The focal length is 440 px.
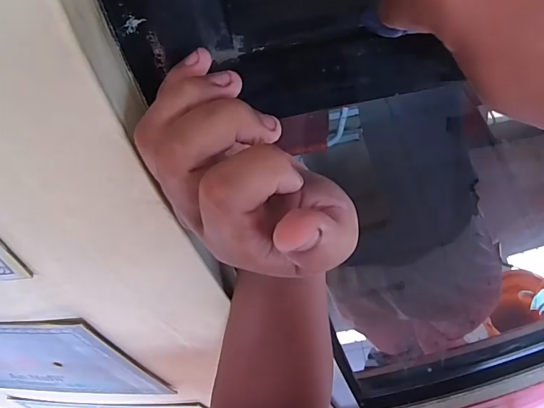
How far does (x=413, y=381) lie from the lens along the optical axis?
2.482ft

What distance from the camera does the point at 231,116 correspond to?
0.518 feet

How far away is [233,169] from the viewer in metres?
0.151

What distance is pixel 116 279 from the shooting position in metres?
0.280

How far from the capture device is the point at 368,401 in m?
0.750

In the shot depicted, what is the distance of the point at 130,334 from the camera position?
35.2 cm

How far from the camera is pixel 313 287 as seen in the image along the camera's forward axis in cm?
26.5

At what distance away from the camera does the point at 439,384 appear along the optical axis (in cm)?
75.1
